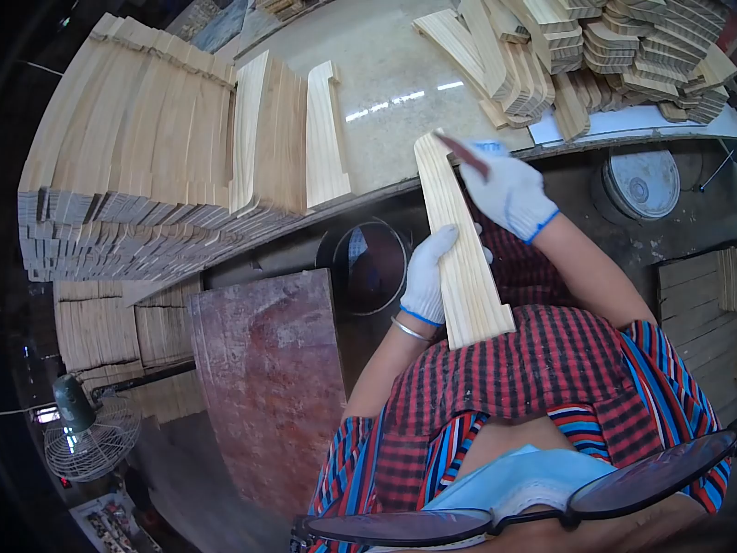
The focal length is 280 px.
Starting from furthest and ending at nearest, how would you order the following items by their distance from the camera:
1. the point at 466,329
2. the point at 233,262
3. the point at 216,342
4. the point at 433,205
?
the point at 233,262, the point at 216,342, the point at 433,205, the point at 466,329

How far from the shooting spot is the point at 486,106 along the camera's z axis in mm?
338

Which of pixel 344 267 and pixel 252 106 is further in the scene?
pixel 344 267

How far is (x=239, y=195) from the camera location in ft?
1.177

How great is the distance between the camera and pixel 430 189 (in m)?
0.359

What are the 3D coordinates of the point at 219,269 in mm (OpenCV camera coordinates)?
(-841, -39, 1443)

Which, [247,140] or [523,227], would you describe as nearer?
[523,227]

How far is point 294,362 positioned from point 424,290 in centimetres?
51.6

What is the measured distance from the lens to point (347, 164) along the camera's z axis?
0.433 m

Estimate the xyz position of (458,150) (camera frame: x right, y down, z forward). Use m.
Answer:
(0.103, -0.147, 0.297)

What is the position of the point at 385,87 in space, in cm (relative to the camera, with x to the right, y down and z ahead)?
(2.3, -33.0, 41.6)

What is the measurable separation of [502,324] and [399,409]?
0.466ft

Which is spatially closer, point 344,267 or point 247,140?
point 247,140

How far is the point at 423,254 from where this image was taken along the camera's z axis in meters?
0.328

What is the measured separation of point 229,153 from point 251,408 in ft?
2.498

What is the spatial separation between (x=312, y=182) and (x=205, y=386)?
2.969ft

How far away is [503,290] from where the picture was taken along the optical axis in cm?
37.6

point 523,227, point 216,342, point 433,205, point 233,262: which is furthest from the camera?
point 233,262

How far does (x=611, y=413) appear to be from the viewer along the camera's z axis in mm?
127

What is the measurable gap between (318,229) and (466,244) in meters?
0.948

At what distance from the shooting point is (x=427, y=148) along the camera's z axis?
1.208ft

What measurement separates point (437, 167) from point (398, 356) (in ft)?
0.838

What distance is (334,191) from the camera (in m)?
0.420
